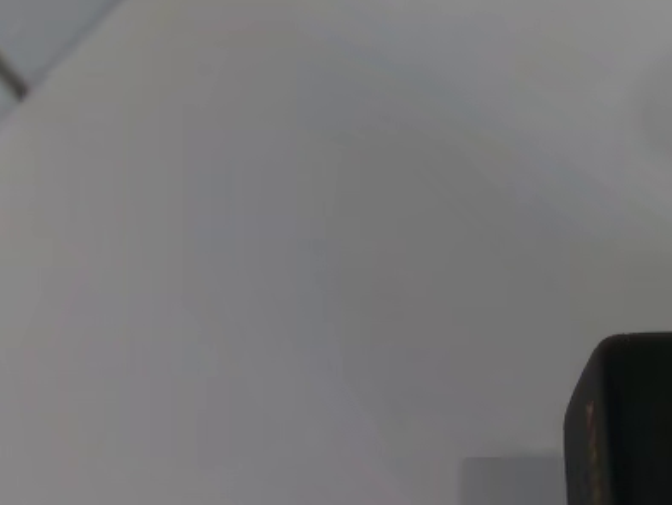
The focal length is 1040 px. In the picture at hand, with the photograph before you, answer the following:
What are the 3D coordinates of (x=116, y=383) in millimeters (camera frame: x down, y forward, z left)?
(44, 360, 74)

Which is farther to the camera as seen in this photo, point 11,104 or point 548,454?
point 11,104

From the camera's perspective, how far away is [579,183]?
34.5 cm

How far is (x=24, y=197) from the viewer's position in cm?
40.0

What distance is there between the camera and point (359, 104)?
14.88 inches

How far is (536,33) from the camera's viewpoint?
370 millimetres

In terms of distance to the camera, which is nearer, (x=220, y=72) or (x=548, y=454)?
(x=548, y=454)

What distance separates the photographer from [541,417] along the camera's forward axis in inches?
12.65

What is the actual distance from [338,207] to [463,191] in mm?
44

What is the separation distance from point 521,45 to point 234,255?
12.7 cm

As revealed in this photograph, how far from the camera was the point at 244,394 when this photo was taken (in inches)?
13.67

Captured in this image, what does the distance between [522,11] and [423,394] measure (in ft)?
0.48

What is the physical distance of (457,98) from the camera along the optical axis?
36.9 cm

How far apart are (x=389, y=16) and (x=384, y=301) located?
0.373ft

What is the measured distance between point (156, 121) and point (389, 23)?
0.316 ft

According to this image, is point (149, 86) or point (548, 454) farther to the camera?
point (149, 86)

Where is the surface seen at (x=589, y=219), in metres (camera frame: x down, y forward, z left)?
(-0.011, 0.340, -0.084)

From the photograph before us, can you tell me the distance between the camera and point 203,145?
389 mm

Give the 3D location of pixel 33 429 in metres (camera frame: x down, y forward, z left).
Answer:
(0.059, 0.361, 0.102)

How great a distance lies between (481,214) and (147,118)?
5.37 inches

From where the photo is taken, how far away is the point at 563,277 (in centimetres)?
33.4
